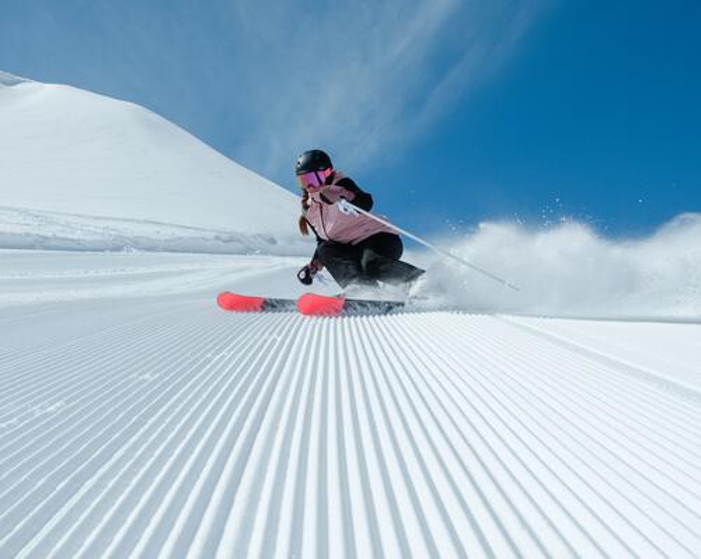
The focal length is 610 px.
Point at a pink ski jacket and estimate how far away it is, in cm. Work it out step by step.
Pixel: (337, 217)
Edges: (310, 194), (396, 233)
Apparent span = sqrt((396 - 310)^2 + (233 - 194)^2) = 94 px
Physical span ≈ 57.1 cm
Distance = focal length * physical span / apparent span = 610 * 57.1 / 94 = 370.5 cm
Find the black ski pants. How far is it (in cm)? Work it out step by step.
Pixel: (368, 261)
Edges: (314, 255), (422, 271)
Apparent span = sqrt((422 - 314)^2 + (271 - 255)^2) = 109 px
Physical span ≈ 66.3 cm
Distance = focal length * physical span / apparent span = 610 * 66.3 / 109 = 371.0 cm
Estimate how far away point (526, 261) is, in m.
3.628
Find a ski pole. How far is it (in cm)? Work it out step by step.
Pixel: (421, 241)
Edges: (338, 202), (518, 289)
Apparent span = sqrt((518 - 338)^2 + (289 - 202)^2) = 200 px
Physical span ≈ 115.8 cm
Distance = focal length * physical span / apparent span = 610 * 115.8 / 200 = 353.2 cm
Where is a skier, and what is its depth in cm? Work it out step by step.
Pixel: (345, 230)
Edges: (297, 159), (383, 282)
Apparent span = sqrt((383 - 297)^2 + (282 - 159)^2) = 150 px
Physical span ≈ 91.1 cm
Distance = focal length * physical span / apparent span = 610 * 91.1 / 150 = 370.5 cm
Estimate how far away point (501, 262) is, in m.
3.666
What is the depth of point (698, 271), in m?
3.087
